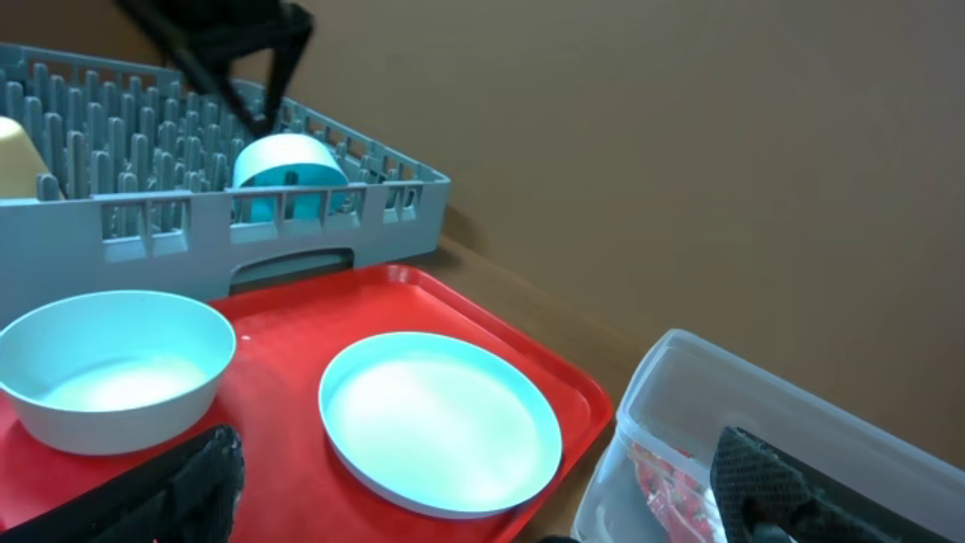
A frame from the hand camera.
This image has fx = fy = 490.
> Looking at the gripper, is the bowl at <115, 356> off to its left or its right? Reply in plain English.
That's left.
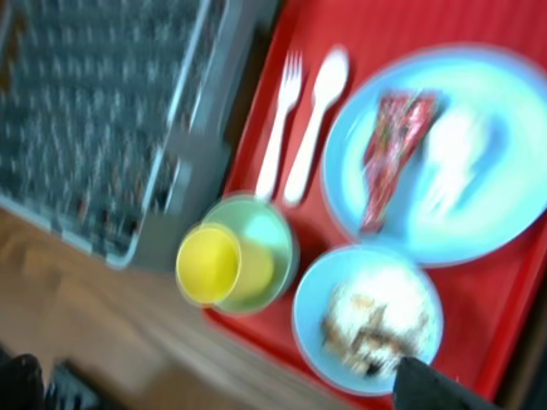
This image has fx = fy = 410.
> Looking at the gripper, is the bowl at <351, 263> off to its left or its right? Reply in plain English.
That's right.
